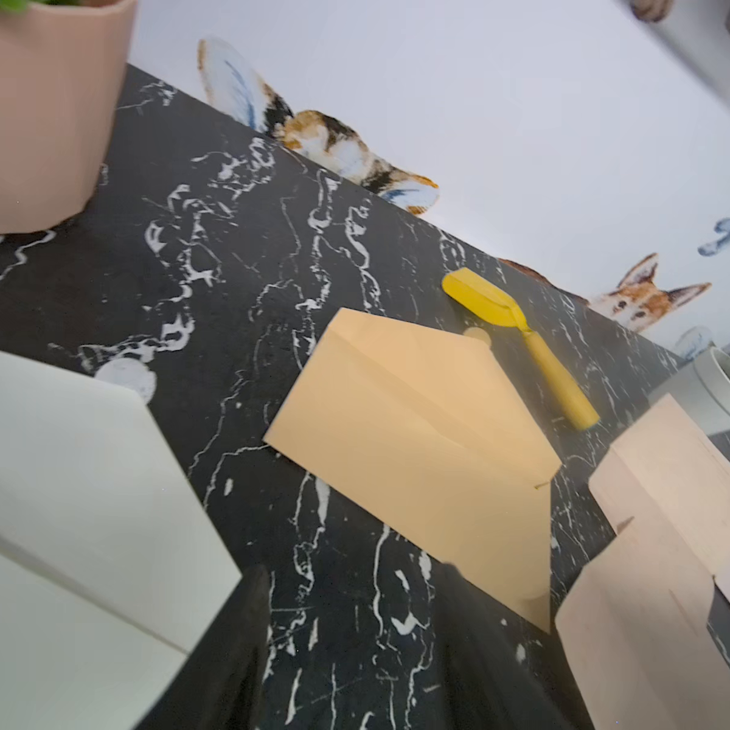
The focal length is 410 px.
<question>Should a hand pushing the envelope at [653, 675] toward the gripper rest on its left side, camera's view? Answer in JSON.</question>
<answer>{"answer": "no"}</answer>
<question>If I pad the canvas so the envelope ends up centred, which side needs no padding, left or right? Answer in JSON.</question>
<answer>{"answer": "left"}</answer>
